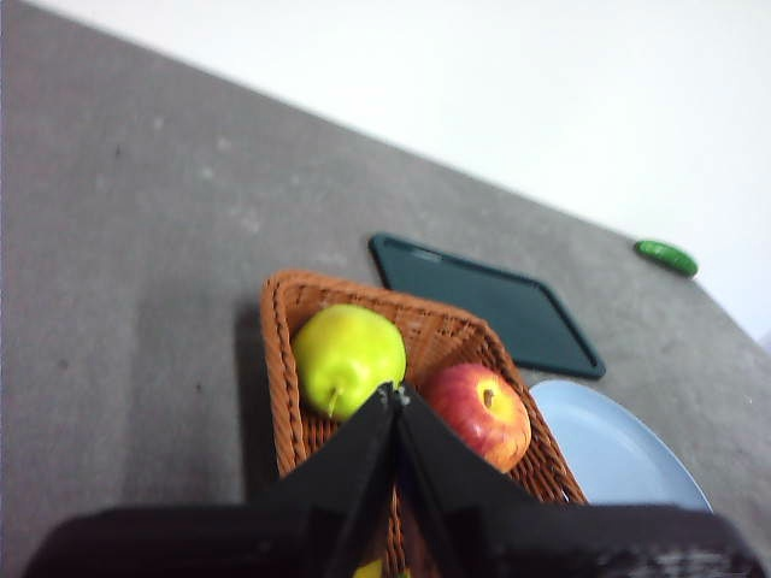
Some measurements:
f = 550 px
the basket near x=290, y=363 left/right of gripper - Left
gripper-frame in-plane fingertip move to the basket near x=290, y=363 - Left 0.056 metres, down 0.068 metres
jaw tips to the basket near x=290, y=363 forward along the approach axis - 0.146 metres
